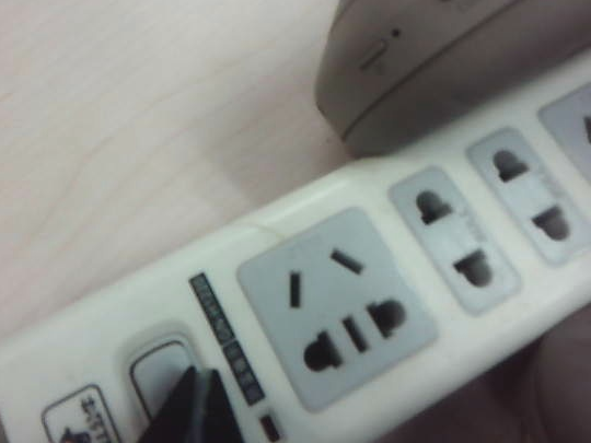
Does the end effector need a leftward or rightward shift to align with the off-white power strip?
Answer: right
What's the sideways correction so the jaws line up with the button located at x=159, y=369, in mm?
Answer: left by 9
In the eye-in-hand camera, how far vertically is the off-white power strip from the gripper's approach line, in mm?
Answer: up by 7
